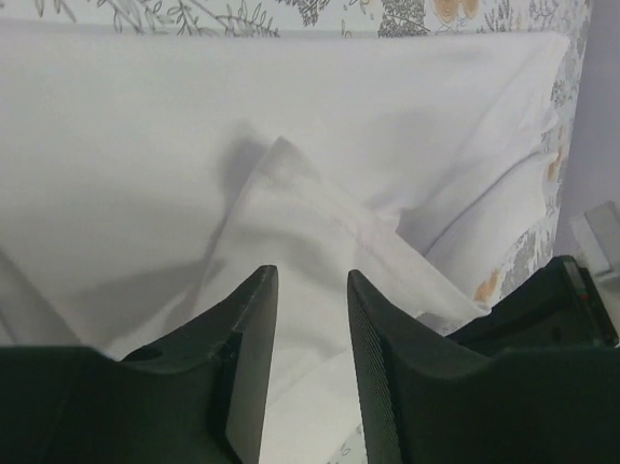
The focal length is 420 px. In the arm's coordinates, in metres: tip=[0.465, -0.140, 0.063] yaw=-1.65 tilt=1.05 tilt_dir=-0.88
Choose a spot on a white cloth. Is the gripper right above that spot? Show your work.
White cloth: pixel (293, 222)
Where the gripper would land: (227, 254)
Error right in the image: about 0.033 m
Error up in the image: about 0.010 m
Image right, in the arm's axes = (cos(yaw), sin(yaw)) = (cos(-1.65), sin(-1.65)) = (-0.079, -0.997)
Image up, in the arm's axes = (-sin(yaw), cos(yaw)) = (0.997, -0.079)
Move = error right * image right + error up * image up = 0.033 * (-0.079, -0.997) + 0.010 * (0.997, -0.079) = (0.007, -0.034) m
Target = tip + move = (0.465, -0.140) + (0.007, -0.034) = (0.472, -0.174) m
Distance to move = sqrt(0.007^2 + (-0.034)^2) = 0.035 m
Lined up (within 0.02 m)? 0.035 >= 0.02, so no
